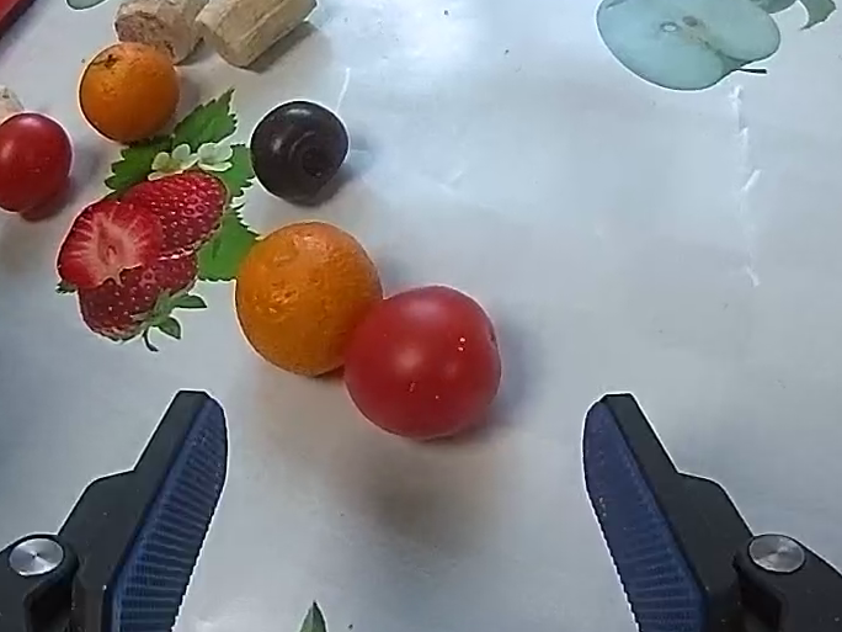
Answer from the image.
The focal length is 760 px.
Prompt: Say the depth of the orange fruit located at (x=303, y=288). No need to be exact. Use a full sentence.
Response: Measured from the camera, the orange fruit located at (x=303, y=288) is 0.16m away.

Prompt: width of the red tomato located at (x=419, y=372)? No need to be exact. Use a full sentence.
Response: The span of the red tomato located at (x=419, y=372) from edge to edge is 0.03m.

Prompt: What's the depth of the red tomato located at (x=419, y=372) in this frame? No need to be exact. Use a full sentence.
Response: The camera is separated from the red tomato located at (x=419, y=372) by 0.15m.

